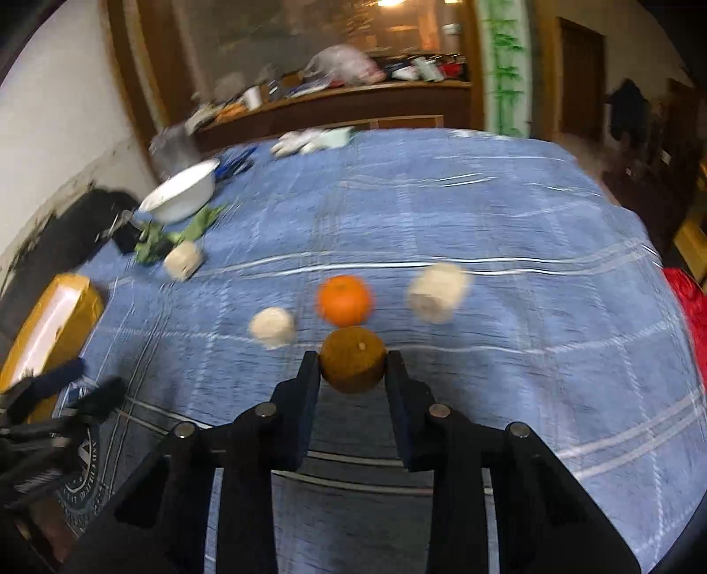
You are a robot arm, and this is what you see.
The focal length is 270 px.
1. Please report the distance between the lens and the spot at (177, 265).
9.4 inches
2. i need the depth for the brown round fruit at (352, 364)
4.4 inches
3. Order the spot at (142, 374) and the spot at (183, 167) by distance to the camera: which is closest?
The spot at (142, 374)
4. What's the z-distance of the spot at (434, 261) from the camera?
8.2 inches
